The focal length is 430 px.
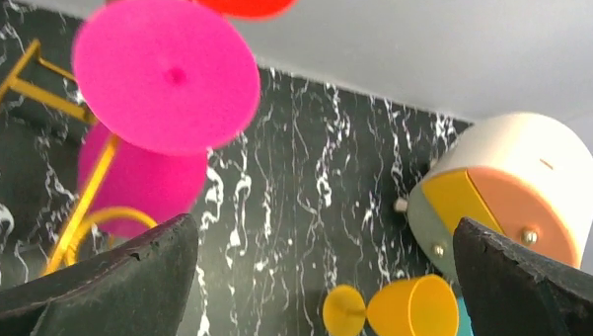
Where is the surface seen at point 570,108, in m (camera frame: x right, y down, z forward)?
(0.566, -0.123, 0.831)

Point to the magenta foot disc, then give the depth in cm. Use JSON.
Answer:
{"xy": [165, 73], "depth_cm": 18.5}

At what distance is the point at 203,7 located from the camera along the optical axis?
0.199m

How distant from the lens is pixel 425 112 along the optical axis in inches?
31.77

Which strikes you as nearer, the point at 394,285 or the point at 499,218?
the point at 394,285

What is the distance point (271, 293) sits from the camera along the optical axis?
553mm

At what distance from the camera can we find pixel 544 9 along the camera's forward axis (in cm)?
54.1

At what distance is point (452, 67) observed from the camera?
67.4 centimetres

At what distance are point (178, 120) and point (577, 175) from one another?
22.27 inches

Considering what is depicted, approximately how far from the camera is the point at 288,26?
0.572m

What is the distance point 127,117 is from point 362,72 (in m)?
0.557

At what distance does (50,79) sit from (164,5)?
0.362 metres

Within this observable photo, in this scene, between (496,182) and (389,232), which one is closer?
(496,182)

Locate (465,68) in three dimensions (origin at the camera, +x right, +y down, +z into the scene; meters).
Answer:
(0.277, -0.163, 0.679)

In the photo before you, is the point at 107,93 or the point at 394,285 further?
the point at 394,285

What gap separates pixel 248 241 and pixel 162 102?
1.295 feet

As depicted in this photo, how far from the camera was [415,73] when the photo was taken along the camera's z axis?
688 mm

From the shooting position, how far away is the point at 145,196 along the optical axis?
0.256 metres
